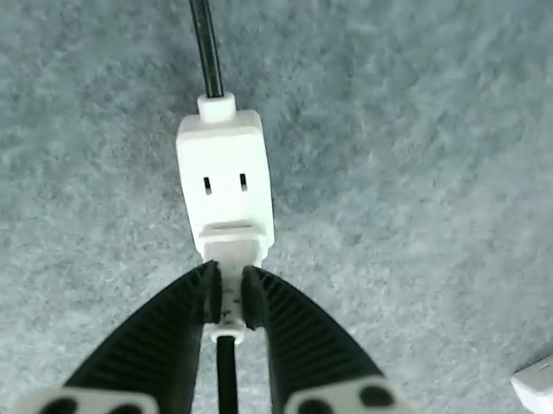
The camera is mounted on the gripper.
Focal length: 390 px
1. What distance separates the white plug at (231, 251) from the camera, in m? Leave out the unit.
0.127
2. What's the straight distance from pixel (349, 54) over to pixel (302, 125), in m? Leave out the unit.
0.031
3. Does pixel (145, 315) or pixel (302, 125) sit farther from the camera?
pixel (302, 125)
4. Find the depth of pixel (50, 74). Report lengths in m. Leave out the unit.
0.127
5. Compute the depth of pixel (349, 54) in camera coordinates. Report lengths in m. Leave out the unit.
0.147
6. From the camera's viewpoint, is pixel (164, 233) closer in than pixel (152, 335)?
no
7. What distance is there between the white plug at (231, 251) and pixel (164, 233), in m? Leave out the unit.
0.041
